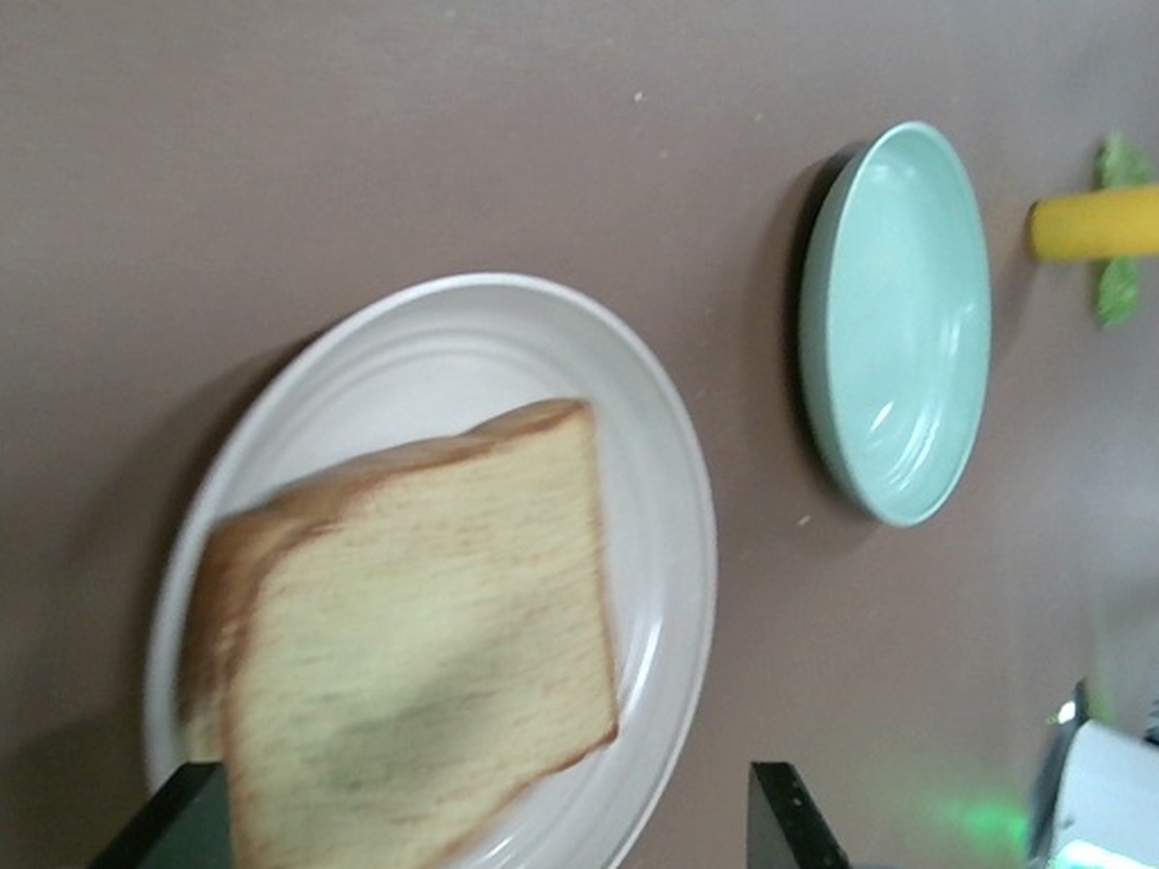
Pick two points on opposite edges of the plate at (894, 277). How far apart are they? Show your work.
Physical size ≈ 19.7 cm
Edge pixels: (894, 128), (894, 522)
Size in pixels = 522 - 128 = 394 px
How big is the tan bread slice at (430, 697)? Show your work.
Physical size ≈ 11.1 cm
Edge pixels: (351, 461), (476, 835)
Size in pixels = √((476 - 351)² + (835 - 461)²) = 394 px
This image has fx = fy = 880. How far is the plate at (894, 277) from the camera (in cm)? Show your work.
Distance from the camera = focal length × physical size / size in pixels = 880 × 19.7 / 394 = 44.0 cm
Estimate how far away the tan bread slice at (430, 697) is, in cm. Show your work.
Distance from the camera = focal length × physical size / size in pixels = 880 × 11.1 / 394 = 24.8 cm
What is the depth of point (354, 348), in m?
0.23
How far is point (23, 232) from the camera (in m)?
0.18
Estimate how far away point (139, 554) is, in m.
0.20
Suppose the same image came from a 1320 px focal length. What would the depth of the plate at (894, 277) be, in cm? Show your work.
Distance from the camera = focal length × physical size / size in pixels = 1320 × 19.7 / 394 = 66.0 cm
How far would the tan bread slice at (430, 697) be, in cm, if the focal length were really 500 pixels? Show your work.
Distance from the camera = focal length × physical size / size in pixels = 500 × 11.1 / 394 = 14.1 cm
